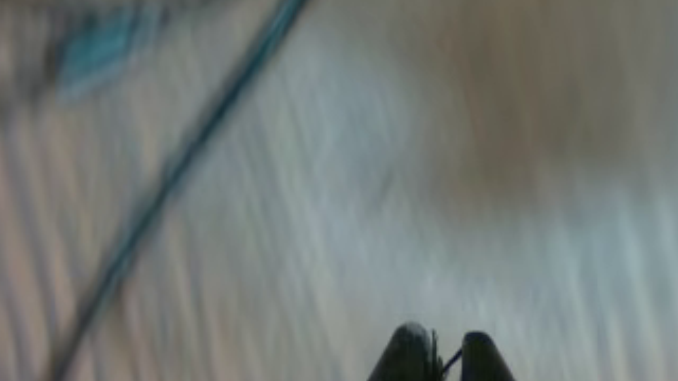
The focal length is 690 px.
Of point (227, 193) and point (403, 1), the more distant from the viewpoint is point (227, 193).
The range offset of point (232, 348) beyond point (520, 104) is 4 cm.
Measured from the camera, point (155, 85) is 18 cm away.
The image puts point (471, 303) at a depth of 18 cm.
